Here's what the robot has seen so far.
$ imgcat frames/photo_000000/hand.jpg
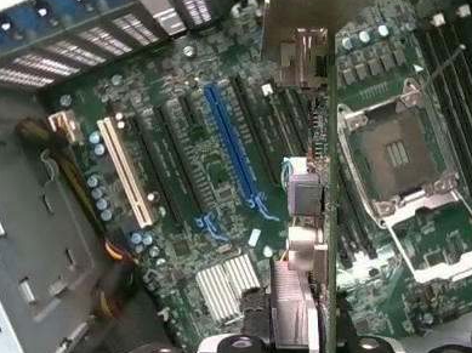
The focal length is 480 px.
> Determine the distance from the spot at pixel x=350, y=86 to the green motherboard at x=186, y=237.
17.1 cm
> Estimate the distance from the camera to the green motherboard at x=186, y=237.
37.6 cm
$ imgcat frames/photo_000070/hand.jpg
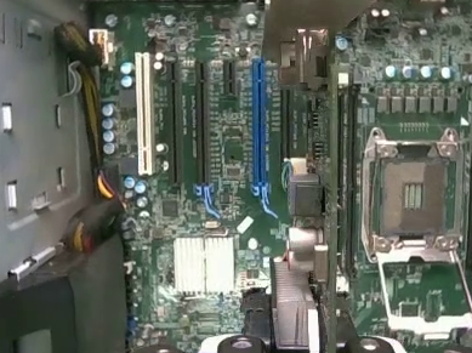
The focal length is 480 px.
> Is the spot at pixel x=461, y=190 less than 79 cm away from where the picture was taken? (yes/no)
Yes
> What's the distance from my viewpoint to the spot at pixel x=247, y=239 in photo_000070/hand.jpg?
36.2 cm
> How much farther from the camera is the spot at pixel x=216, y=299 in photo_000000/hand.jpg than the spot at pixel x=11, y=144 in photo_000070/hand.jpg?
13.0 cm
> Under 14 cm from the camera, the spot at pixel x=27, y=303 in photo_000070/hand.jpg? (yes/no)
No
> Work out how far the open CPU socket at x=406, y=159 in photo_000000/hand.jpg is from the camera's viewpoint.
36.3 cm
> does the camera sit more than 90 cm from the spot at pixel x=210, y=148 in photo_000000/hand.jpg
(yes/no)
No
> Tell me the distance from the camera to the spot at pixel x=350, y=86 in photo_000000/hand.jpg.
35.9 cm
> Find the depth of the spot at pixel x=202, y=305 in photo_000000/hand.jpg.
38.0 cm
